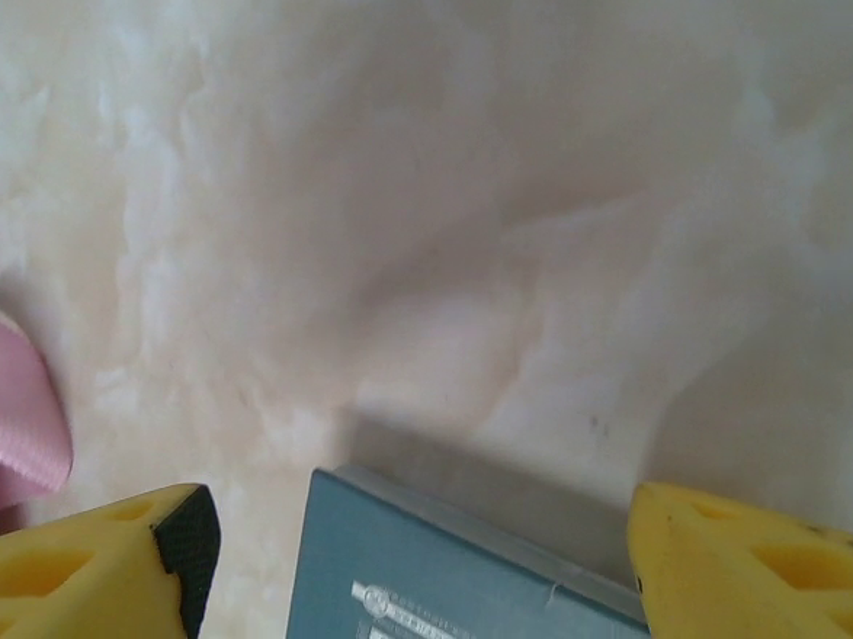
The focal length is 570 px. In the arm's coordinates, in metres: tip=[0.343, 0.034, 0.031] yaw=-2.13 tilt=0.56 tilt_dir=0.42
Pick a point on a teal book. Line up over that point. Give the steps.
Teal book: pixel (433, 587)
Spot straight below the gripper: (474, 459)
Gap right in the picture ≈ -0.001 m
Gap up in the picture ≈ -0.019 m
Picture right, in the arm's axes = (cos(yaw), sin(yaw)) = (cos(-2.13), sin(-2.13)) = (-0.531, -0.848)
Picture up, in the arm's axes = (-sin(yaw), cos(yaw)) = (0.848, -0.531)
Move = gap right * picture right + gap up * picture up = -0.001 * (-0.531, -0.848) + (-0.019) * (0.848, -0.531) = (-0.016, 0.011) m
Target = tip + move = (0.343, 0.034) + (-0.016, 0.011) = (0.327, 0.045) m
Distance to move = sqrt((-0.016)^2 + 0.011^2) = 0.019 m
Lined up before the move (within 0.02 m)? 0.019 < 0.02, so yes
